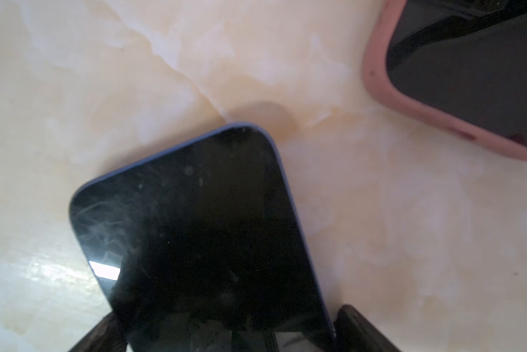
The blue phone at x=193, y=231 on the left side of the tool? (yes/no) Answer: yes
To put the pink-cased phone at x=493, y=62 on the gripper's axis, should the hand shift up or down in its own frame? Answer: Shift up.
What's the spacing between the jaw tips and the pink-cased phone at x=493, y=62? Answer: About 118 millimetres from the pink-cased phone at x=493, y=62.
